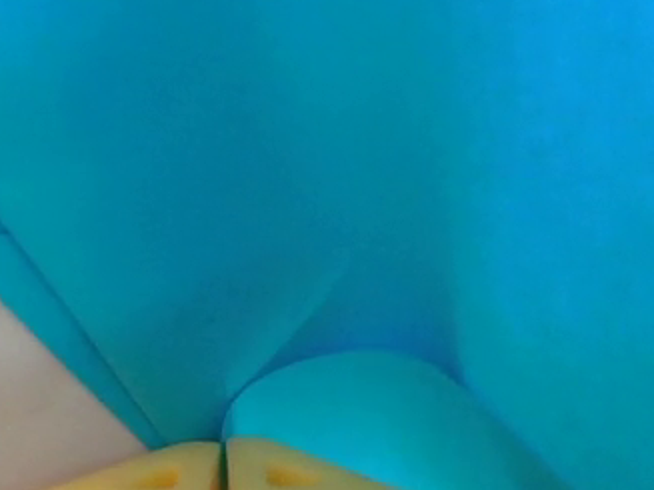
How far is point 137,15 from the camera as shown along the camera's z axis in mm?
67

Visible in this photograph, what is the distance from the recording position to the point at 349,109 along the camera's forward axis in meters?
0.081

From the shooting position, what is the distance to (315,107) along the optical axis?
0.262 feet

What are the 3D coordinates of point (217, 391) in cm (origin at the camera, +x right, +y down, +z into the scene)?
(-1.2, 1.6, 8.8)

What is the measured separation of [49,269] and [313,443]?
0.117 feet

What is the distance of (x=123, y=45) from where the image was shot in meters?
0.068

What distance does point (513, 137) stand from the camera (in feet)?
0.246

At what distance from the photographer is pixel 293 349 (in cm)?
9.1

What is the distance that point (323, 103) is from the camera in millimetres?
80

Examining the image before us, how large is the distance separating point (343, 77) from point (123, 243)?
1.08 inches

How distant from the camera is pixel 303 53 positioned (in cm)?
7.7

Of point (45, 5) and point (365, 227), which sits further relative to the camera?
point (365, 227)

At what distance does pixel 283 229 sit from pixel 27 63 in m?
0.033

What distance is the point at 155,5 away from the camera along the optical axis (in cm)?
6.8

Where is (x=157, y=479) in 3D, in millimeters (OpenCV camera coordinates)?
(-17, 23, 79)

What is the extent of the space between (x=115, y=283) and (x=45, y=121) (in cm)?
1.8

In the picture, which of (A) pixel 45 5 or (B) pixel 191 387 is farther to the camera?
(B) pixel 191 387

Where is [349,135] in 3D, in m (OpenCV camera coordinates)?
(0.002, -0.011, 0.082)
